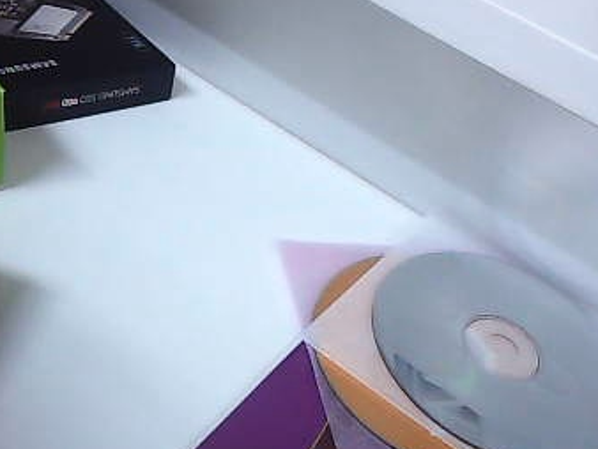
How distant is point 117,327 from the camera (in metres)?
0.309

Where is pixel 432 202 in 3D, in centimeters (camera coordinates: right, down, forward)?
(6.9, -1.1, 41.3)

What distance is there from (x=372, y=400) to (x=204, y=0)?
24.5 cm

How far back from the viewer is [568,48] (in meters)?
0.236

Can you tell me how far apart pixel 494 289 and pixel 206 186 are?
146 mm

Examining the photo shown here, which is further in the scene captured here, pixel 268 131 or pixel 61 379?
pixel 268 131

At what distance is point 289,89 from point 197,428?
21.2 cm

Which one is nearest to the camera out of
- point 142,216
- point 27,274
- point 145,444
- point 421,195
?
point 145,444

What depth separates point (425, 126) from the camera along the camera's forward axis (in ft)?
1.309

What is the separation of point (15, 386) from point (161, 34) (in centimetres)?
25.4

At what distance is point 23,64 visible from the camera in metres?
0.389

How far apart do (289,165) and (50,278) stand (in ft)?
0.487

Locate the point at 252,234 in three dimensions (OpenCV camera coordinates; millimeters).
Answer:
(-22, 5, 373)

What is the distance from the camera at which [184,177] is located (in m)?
0.392

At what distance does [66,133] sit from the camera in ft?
1.291

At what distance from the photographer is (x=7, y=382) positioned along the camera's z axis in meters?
0.277

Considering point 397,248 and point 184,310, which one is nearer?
point 184,310

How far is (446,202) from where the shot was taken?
16.10 inches

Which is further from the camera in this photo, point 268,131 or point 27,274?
point 268,131

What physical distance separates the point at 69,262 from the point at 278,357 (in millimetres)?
94

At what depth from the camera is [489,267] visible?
0.388 meters

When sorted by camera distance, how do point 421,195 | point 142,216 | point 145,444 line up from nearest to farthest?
1. point 145,444
2. point 142,216
3. point 421,195

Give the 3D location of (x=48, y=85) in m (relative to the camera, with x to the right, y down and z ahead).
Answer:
(-0.117, -0.065, 0.385)
